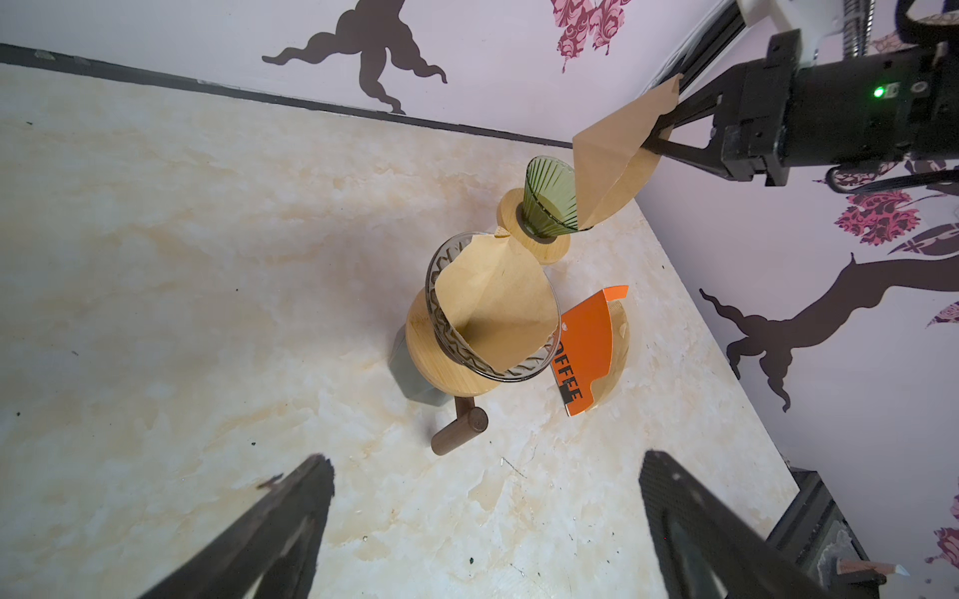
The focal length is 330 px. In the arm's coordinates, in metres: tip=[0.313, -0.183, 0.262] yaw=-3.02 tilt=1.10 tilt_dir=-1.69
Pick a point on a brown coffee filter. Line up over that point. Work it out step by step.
Brown coffee filter: pixel (612, 165)
Spot straight below the gripper: (356, 508)
Error right in the picture: about 0.142 m
Error up in the picture: about 0.237 m
Picture right, in the arm's axes = (cos(yaw), sin(yaw)) = (cos(-3.02), sin(-3.02)) = (-0.993, -0.121)
Picture up, in the arm's axes = (-sin(yaw), cos(yaw)) = (0.121, -0.993)
Move = error right * picture right + error up * picture up = 0.142 * (-0.993, -0.121) + 0.237 * (0.121, -0.993) = (-0.112, -0.253) m
Goal = tip + move = (0.313, -0.183) + (-0.112, -0.253) = (0.201, -0.436) m
Length of the move = sqrt((-0.112)^2 + (-0.253)^2) = 0.277 m
Lined up already (within 0.02 m)? 0.277 >= 0.02, so no
